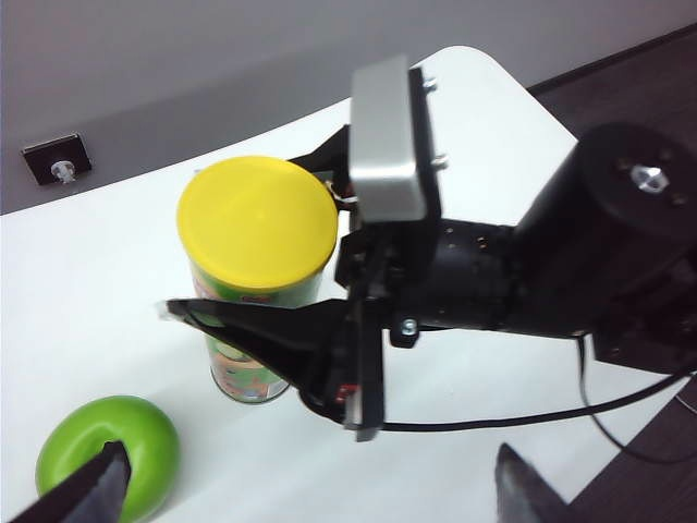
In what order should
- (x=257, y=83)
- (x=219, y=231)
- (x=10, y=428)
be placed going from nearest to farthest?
(x=219, y=231), (x=10, y=428), (x=257, y=83)

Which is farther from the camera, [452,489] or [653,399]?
[653,399]

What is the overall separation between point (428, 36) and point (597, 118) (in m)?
0.872

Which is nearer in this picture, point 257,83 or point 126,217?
point 126,217

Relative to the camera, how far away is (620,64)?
6.061 ft

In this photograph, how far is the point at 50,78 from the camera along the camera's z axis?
27.27 inches

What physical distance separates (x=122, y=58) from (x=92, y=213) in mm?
412

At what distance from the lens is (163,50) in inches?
29.85

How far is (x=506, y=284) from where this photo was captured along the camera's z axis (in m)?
0.226

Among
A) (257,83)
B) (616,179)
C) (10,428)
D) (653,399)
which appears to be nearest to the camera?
(616,179)

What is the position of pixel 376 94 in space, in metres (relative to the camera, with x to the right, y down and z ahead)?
(0.007, -0.061, 0.180)

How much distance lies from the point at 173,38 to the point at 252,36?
0.436ft

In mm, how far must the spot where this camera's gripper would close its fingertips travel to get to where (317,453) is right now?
291

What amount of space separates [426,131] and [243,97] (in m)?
0.826

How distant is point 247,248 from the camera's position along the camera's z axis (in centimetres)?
21.1

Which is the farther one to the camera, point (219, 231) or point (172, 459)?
point (172, 459)

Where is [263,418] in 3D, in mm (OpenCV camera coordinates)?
(-71, 117, 371)

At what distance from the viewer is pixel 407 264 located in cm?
20.9

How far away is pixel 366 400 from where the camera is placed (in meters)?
0.196

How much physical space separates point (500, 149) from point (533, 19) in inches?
37.10

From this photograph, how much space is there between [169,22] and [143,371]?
56.9 cm

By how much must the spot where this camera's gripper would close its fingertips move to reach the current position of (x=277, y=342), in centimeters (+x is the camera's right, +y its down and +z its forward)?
(-2.5, -0.4, 11.5)

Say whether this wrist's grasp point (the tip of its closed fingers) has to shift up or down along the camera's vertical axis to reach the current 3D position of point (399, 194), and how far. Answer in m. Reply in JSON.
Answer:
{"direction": "up", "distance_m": 0.061}

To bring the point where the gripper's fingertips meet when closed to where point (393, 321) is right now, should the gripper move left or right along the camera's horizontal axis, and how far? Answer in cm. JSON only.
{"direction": "right", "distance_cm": 2.5}

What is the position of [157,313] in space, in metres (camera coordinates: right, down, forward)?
(-0.160, 0.040, 0.397)

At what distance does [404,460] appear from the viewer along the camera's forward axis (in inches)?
14.74

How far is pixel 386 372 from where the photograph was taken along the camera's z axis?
407mm
